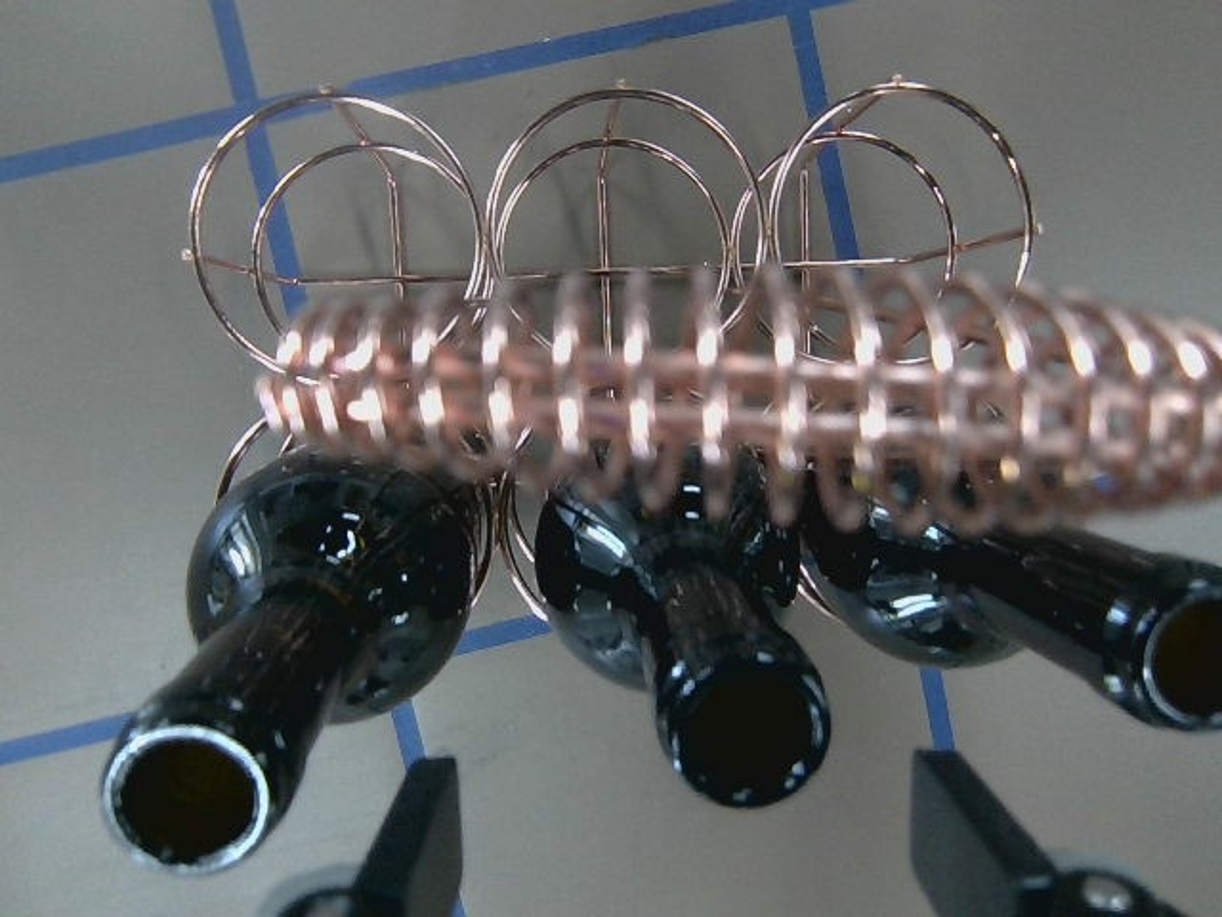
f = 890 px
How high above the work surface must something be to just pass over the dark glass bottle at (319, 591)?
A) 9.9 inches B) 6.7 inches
A) 9.9 inches
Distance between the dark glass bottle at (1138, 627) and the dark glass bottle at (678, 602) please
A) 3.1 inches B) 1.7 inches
A) 3.1 inches
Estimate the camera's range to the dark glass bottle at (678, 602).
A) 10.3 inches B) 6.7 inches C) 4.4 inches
B) 6.7 inches
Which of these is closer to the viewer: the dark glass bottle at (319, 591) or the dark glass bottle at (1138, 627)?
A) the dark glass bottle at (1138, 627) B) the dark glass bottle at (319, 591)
A) the dark glass bottle at (1138, 627)
